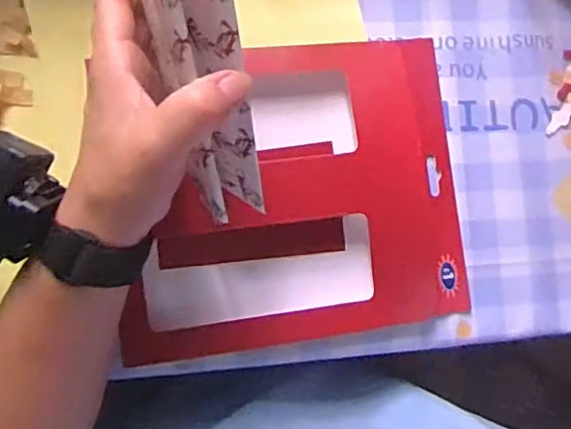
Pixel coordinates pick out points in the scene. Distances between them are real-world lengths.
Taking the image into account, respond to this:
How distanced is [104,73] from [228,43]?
64 millimetres

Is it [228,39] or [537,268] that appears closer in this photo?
[228,39]

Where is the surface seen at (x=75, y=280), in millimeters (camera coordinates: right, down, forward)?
(-103, 32, 293)

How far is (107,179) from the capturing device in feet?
0.900

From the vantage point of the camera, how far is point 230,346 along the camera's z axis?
389mm

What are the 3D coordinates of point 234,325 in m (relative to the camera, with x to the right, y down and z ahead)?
(-0.033, 0.073, 0.388)

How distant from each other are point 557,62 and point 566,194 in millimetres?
97

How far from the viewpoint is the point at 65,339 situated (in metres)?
0.315

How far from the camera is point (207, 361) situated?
38.6 centimetres

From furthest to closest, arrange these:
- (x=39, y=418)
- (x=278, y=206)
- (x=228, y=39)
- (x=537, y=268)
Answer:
1. (x=537, y=268)
2. (x=278, y=206)
3. (x=39, y=418)
4. (x=228, y=39)

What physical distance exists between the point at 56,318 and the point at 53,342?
1.5cm

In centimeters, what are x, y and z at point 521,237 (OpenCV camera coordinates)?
(17.0, 1.6, 42.2)

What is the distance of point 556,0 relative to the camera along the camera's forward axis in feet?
1.426

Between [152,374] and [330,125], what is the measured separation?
0.200m

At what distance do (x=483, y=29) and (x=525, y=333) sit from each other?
0.726 feet

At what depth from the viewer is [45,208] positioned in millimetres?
296

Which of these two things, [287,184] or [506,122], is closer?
[287,184]

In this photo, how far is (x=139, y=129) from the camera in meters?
0.269

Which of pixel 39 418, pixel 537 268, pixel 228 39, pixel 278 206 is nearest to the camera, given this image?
pixel 228 39

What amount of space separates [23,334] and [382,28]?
30.0 cm

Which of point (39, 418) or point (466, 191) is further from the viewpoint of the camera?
point (466, 191)

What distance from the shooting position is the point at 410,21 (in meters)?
0.418

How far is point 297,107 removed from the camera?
15.75 inches
